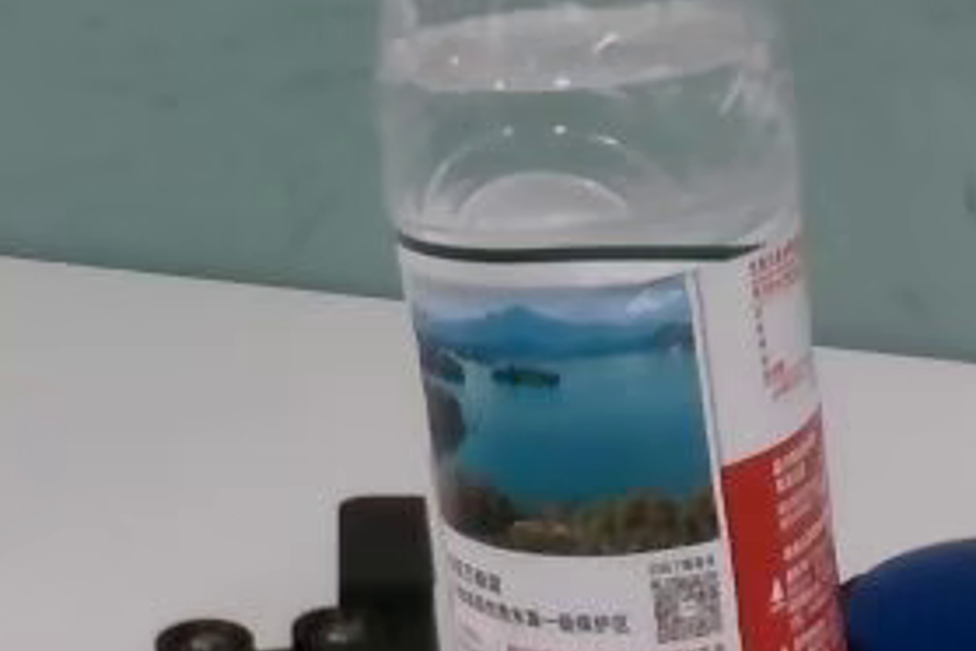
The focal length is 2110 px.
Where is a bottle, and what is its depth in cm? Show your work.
Pixel: (582, 68)
Opposite edges: (385, 178), (792, 130)
Span in the image = √((792 − 385)² + (178 − 130)²) = 410 px
Real span ≈ 6.0 cm
Distance = focal length × real span ÷ span in the image = 2110 × 6.0 ÷ 410 = 30.9 cm
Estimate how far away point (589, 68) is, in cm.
29.9
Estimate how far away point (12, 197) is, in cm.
88.1
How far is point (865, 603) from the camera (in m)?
0.385
